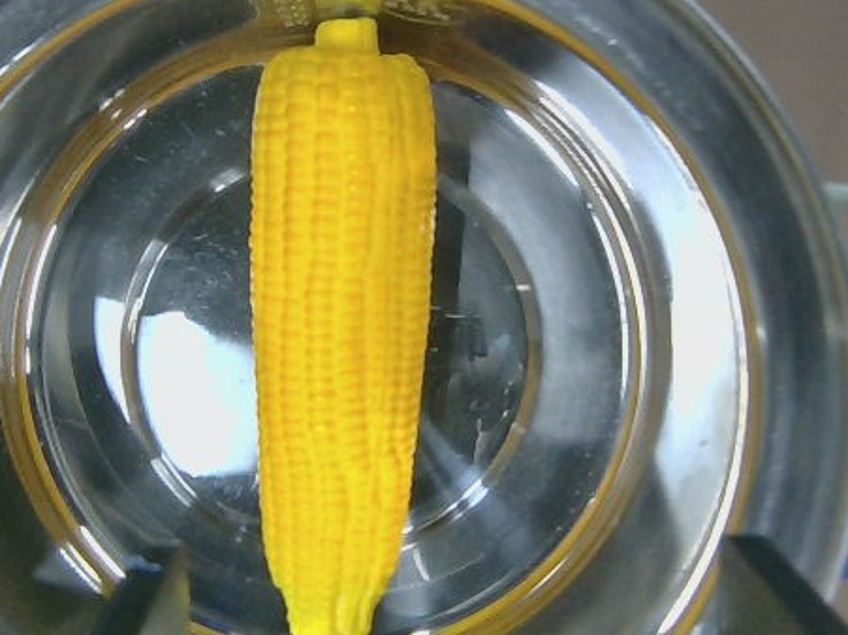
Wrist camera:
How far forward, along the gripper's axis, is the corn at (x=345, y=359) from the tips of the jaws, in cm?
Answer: 6.4 cm.
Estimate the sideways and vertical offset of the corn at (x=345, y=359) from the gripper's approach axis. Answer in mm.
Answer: Left: 21 mm / up: 21 mm.
